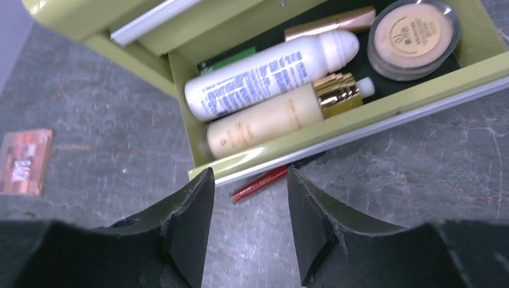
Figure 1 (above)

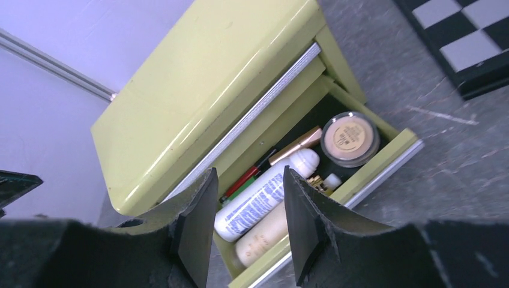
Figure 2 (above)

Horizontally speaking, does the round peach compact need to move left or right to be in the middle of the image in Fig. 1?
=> left
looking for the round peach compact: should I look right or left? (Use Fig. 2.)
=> right
